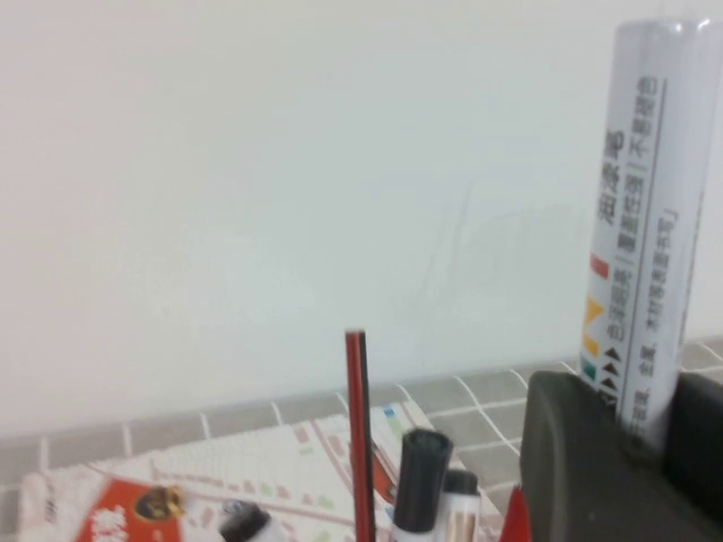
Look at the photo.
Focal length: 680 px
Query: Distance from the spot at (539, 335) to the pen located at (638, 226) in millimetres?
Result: 441 millimetres
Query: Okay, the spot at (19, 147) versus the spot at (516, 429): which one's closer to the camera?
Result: the spot at (19, 147)
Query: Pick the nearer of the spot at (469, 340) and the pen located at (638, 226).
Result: the pen located at (638, 226)
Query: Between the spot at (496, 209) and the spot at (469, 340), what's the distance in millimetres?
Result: 106 millimetres
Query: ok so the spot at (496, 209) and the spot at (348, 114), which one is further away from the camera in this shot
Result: the spot at (496, 209)
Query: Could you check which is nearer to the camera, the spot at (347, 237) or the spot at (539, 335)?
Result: the spot at (347, 237)
